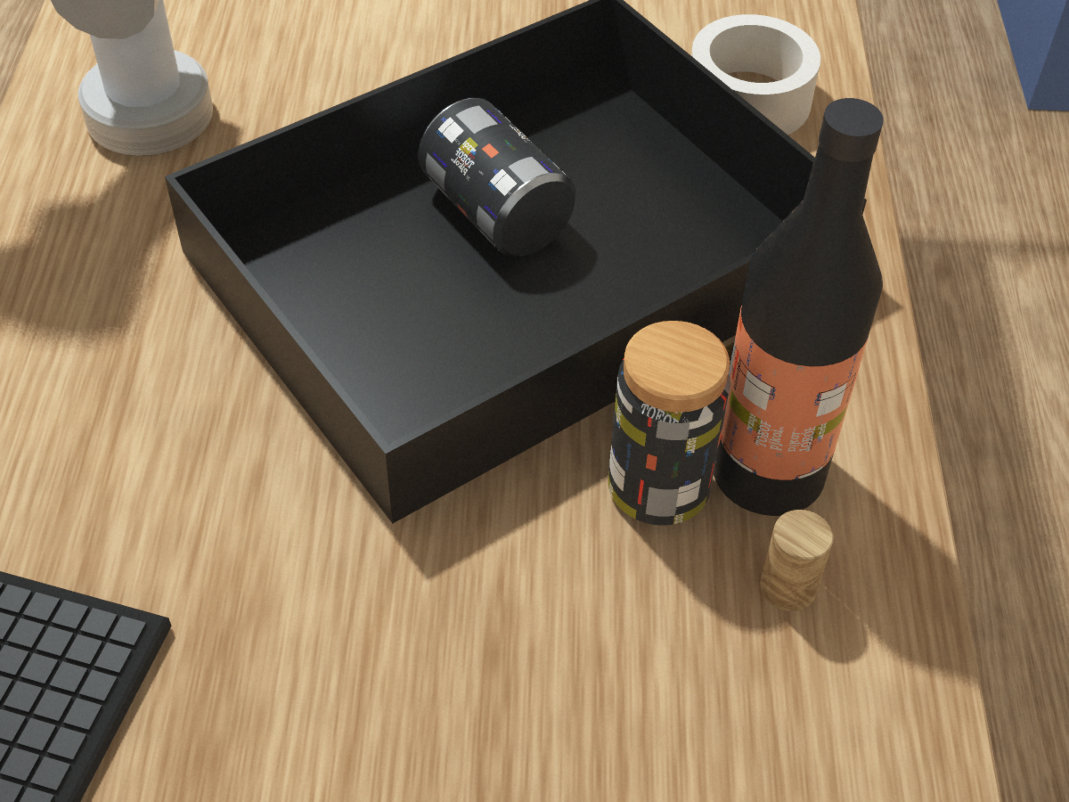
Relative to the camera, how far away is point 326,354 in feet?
3.356

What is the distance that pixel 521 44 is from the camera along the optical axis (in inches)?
45.34

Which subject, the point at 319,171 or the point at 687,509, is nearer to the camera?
the point at 687,509

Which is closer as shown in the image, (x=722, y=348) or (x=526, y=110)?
(x=722, y=348)

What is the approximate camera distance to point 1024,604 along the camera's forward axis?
180.0cm

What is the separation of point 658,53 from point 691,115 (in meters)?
0.056

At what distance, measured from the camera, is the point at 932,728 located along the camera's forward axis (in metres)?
0.852

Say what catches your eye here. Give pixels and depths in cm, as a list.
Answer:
- jar (668, 421): 85.0 cm
- cylinder (795, 560): 85.7 cm

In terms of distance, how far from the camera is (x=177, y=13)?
1274mm

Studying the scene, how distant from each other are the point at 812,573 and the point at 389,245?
419 millimetres

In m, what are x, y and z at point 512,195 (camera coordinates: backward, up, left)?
(-1.031, 0.146, 0.016)

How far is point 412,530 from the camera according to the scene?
93.3cm

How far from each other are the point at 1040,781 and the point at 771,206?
0.883 metres

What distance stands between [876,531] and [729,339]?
0.184 metres

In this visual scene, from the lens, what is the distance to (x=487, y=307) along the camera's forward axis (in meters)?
1.054

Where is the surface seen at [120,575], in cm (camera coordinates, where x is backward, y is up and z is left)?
(-90.8, -10.9, 26.0)

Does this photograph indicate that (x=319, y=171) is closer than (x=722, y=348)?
No

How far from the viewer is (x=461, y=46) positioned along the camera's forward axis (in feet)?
4.107
